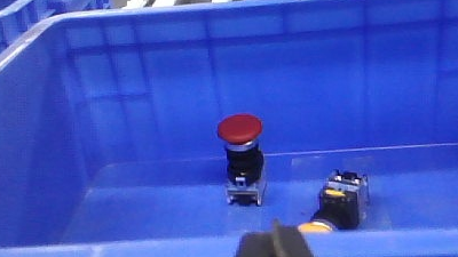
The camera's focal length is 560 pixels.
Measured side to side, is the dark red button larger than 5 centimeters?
no
